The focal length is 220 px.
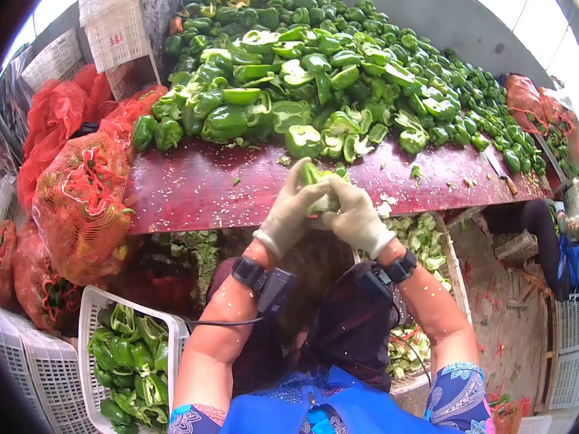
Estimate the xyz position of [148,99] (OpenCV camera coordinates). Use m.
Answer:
(-0.491, -0.389, 0.567)

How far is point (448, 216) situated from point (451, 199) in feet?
1.225

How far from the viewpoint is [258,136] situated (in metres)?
0.579

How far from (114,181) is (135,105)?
1.010 ft

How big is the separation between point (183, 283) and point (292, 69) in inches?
29.55

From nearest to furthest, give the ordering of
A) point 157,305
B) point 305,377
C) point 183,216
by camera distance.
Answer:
1. point 305,377
2. point 183,216
3. point 157,305

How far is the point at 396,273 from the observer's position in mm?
294

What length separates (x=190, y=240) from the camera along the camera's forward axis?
82.6cm

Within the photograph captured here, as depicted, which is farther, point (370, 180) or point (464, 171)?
point (464, 171)

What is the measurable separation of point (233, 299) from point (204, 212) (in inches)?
9.82

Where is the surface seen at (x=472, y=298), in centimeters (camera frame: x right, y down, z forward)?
(85.3, 40.0, 73.6)

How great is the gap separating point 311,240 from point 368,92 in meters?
0.578

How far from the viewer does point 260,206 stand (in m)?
0.496

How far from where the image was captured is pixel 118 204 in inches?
16.99

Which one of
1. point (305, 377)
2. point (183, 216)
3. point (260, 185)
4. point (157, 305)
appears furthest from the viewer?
point (157, 305)

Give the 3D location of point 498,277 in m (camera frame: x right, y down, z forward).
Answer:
(1.126, 0.347, 0.773)

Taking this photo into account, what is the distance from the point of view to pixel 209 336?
0.270 m

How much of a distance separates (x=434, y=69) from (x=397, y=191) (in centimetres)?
71.9

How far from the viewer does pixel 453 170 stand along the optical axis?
0.610 m

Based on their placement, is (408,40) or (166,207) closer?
(166,207)

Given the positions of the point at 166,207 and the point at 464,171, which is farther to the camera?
the point at 464,171

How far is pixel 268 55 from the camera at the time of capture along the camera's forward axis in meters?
0.529

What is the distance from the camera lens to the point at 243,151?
0.562 metres
